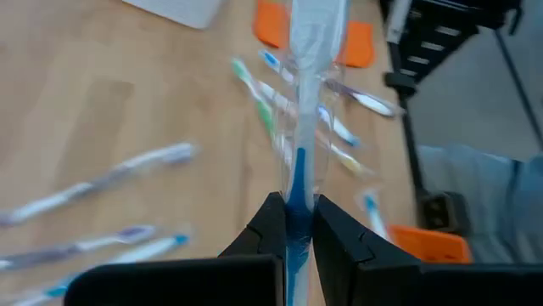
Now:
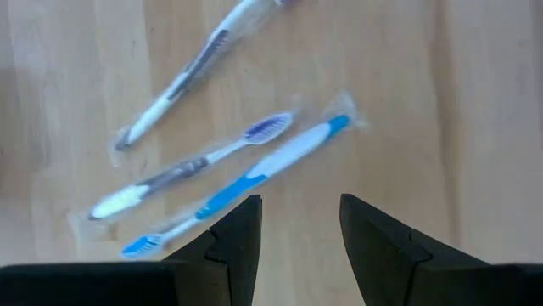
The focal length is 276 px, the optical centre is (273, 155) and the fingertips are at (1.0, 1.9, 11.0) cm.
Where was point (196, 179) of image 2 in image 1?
[61, 261]
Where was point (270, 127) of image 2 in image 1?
[137, 233]
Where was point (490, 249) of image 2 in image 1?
out of view
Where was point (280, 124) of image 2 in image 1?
[144, 233]
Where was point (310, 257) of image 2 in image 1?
out of view
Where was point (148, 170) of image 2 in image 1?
[16, 249]
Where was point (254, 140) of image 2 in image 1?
[123, 239]
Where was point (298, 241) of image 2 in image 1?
out of view
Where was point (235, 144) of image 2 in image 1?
[107, 240]
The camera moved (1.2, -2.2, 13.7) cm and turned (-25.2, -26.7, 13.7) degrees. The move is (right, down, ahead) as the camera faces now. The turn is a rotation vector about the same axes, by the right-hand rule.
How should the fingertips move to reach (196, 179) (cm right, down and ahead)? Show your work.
Same point in image 1: (61, 261)
Lens distortion: small
Corrected for the turn = (61, 261) rotated by (25.2, 26.7, -13.7) degrees = (238, 149)
Disparity in x = 238 - 196 = 42 px
Pixels from centre = 238 - 273 = -35 px
Depth = (focal length * move right - pixels from centre * move ahead) / disparity = (276 * 1.2 - (-35) * 13.7) / 42 = (331.2 - (-479.5)) / 42 = 810.7 / 42 = 19.3 cm
Right of the camera = (x - centre x) * depth / focal length = (196 - 273) * 19.3 / 276 = -5.4 cm
Down from the camera = (y - centre y) * depth / focal length = (179 - 155) * 19.3 / 276 = 1.7 cm
Offset = (right, down, depth) - fingertips = (-5.4, 1.7, 19.3) - (1.0, 1.9, 11.0) = (-6.4, -0.2, 8.3) cm
Is that point where the fingertips would close? no
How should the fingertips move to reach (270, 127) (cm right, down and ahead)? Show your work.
Same point in image 1: (137, 233)
Lens distortion: small, but the shift is too small to rely on once the turn is undone
Depth ~ 16.6 cm
Right of the camera = (x - centre x) * depth / focal length = (270 - 273) * 16.6 / 276 = -0.2 cm
Down from the camera = (y - centre y) * depth / focal length = (127 - 155) * 16.6 / 276 = -1.7 cm
Offset = (right, down, depth) - fingertips = (-0.2, -1.7, 16.6) - (1.0, 1.9, 11.0) = (-1.2, -3.6, 5.6) cm
Is that point where the fingertips would close? no
